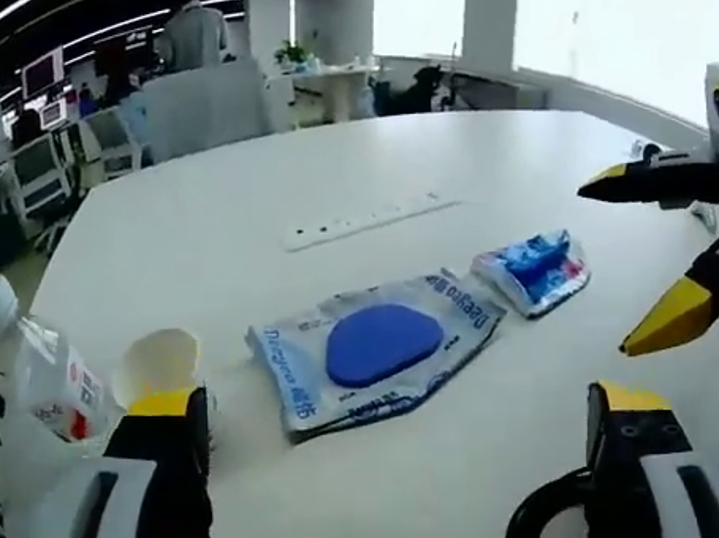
Of the spot at pixel x=377, y=62 and the spot at pixel x=548, y=84, the one sitting further away is the spot at pixel x=377, y=62.
The distance between the lens and the spot at pixel x=333, y=165 is 67.0 centimetres.
The spot at pixel x=423, y=49 is at a depth of 307.6 centimetres.
The spot at pixel x=414, y=192 appears at a camera distance of 55.8 centimetres.
Seen from the camera, the spot at pixel x=157, y=336 lies at a depth of 20.9 centimetres.
From where the picture was taken, the spot at pixel x=309, y=288 is about 37.0 centimetres away.
The estimated distance from the spot at pixel x=423, y=49 to the spot at pixel x=548, y=84 is 165.8 centimetres.
